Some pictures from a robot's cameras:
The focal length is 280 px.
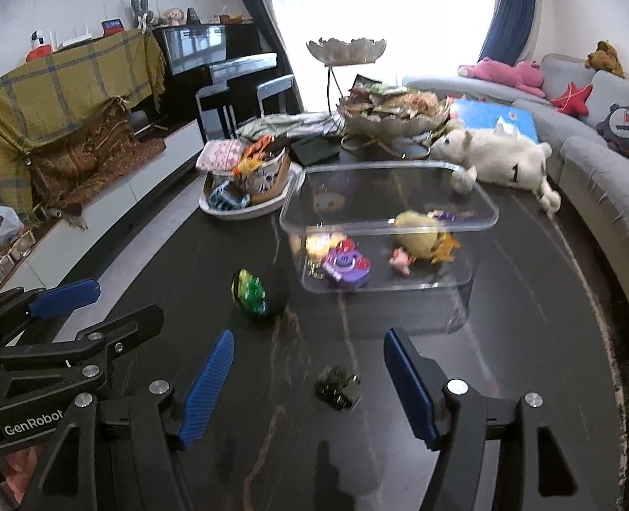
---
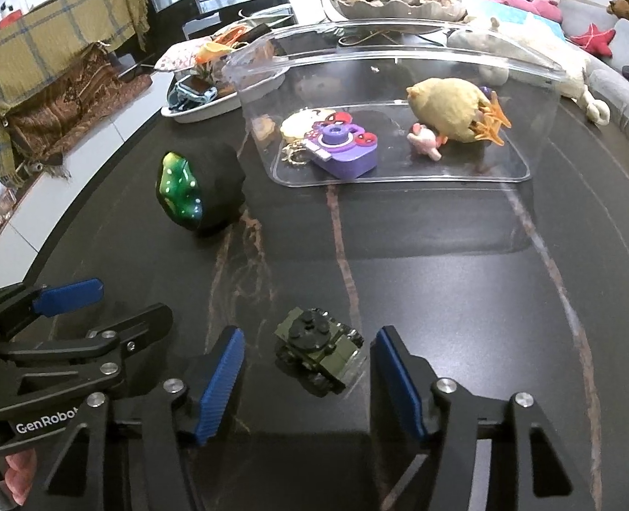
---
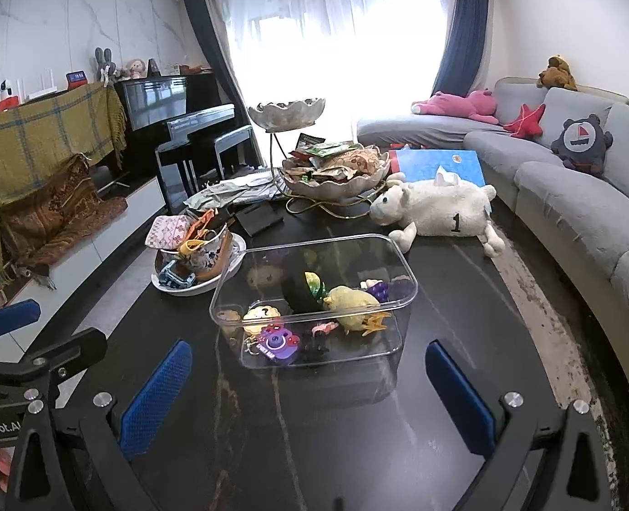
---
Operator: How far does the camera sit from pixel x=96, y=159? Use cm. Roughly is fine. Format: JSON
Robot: {"answer_cm": 123}
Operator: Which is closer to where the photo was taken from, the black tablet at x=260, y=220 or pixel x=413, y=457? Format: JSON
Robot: {"answer": "pixel x=413, y=457"}
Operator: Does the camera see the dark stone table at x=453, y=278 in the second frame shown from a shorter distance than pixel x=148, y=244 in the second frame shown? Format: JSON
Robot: {"answer": true}
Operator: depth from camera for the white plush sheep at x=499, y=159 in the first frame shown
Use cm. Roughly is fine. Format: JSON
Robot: {"answer_cm": 43}
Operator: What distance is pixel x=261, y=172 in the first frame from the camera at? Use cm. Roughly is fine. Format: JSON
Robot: {"answer_cm": 46}
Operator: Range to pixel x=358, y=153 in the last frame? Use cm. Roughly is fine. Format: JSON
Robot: {"answer_cm": 63}
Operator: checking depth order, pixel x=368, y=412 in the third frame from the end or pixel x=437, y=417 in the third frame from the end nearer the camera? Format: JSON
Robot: {"answer": "pixel x=437, y=417 in the third frame from the end"}
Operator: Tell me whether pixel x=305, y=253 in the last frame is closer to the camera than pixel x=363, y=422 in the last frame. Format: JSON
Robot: {"answer": false}
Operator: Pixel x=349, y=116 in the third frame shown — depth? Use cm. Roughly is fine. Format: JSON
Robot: {"answer_cm": 247}
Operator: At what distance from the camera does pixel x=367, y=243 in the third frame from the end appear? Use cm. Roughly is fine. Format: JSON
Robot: {"answer_cm": 26}
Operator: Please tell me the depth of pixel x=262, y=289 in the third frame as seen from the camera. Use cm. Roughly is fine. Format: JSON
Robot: {"answer_cm": 44}
